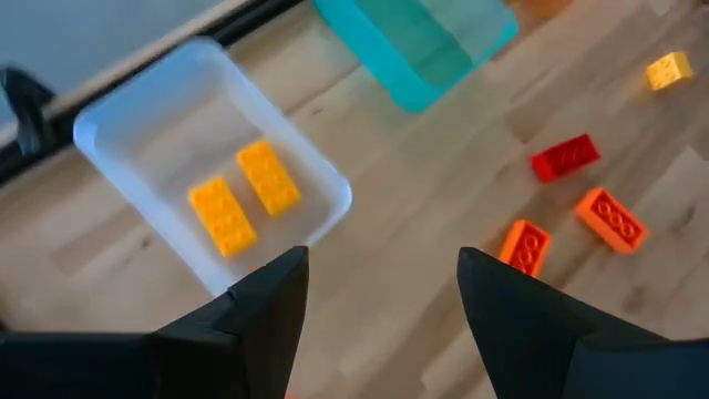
**Question:** The yellow studded block @ column 213, row 200: how far in front of the fingers, along the direction the hand points (m)?
**Answer:** The yellow studded block @ column 213, row 200 is 0.193 metres ahead.

**Question:** The orange block @ column 606, row 216 within 0.2 metres of the fingers' ends?
**Answer:** Nope

**Question:** In this picture, the yellow studded block @ column 213, row 200 is left of the gripper or right?
**Answer:** Left, no doubt.

